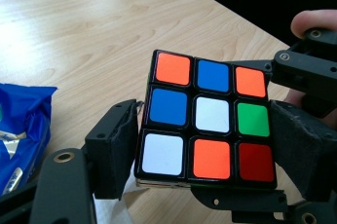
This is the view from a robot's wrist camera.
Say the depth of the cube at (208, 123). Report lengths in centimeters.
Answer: 8.5
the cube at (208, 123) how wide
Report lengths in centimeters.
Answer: 5.3
